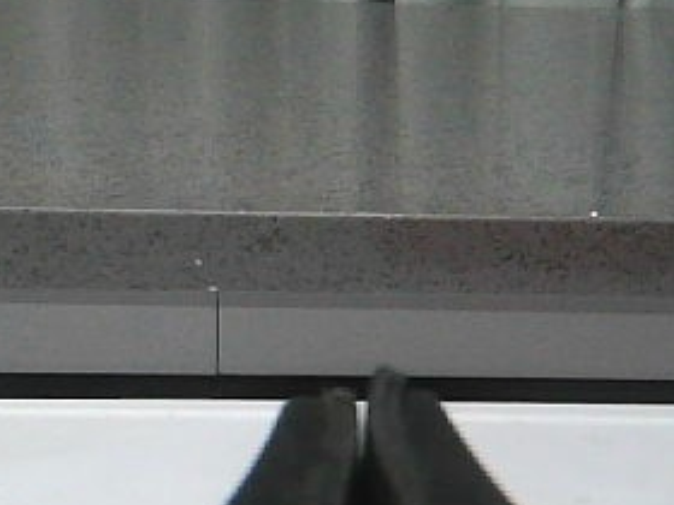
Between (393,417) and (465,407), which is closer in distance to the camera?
(393,417)

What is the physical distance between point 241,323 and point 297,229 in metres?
0.06

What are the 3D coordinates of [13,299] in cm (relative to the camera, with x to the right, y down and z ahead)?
(-15.3, 2.2, 56.5)

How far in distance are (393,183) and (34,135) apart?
21.1cm

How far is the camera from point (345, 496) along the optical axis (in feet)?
0.33

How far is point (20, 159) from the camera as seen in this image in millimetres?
615

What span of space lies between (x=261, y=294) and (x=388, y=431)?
0.46 metres

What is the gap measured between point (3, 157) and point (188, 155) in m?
0.10

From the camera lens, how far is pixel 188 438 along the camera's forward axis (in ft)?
1.79

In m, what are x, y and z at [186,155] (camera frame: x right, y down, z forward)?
(-0.080, -0.052, 0.629)

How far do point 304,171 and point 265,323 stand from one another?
8.2 centimetres

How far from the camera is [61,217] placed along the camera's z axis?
1.784ft

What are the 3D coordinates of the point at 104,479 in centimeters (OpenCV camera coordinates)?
(-9.9, 9.7, 51.4)

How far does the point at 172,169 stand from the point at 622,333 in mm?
239

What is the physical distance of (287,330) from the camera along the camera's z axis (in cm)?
57.5

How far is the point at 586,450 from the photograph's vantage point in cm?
53.8

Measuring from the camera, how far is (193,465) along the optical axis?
1.721ft

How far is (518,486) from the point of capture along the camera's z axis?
0.51 meters

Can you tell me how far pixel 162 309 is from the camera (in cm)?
56.8
